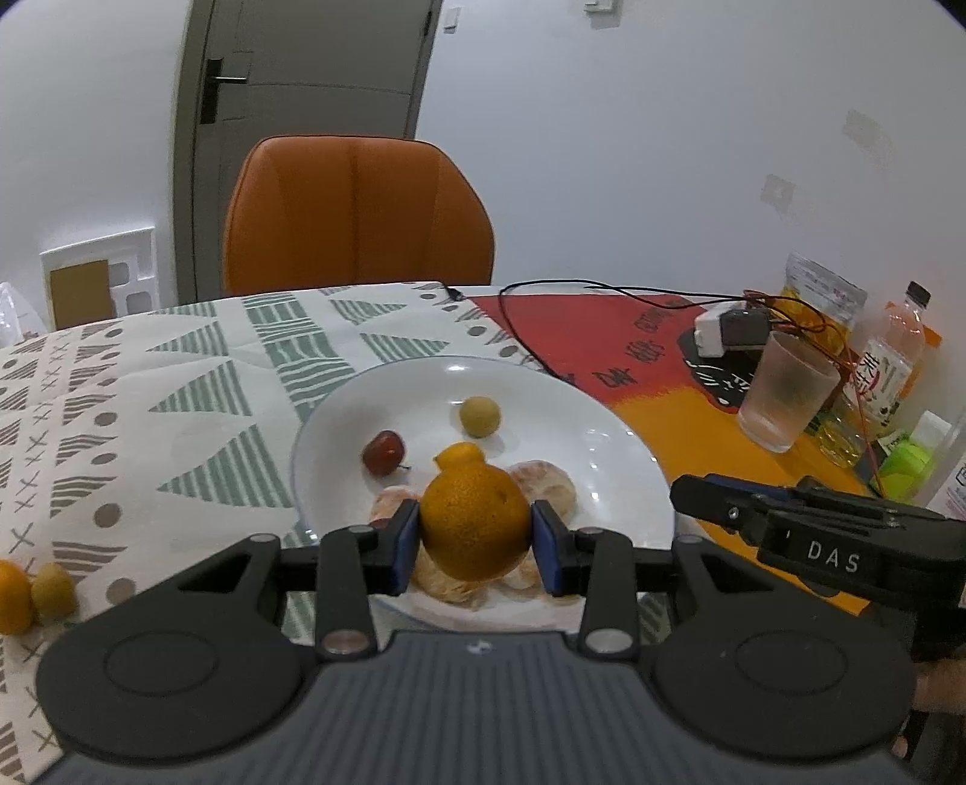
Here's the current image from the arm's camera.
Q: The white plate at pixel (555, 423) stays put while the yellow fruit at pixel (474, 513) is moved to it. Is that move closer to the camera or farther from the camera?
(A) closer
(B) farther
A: B
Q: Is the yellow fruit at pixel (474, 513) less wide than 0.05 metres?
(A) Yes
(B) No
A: A
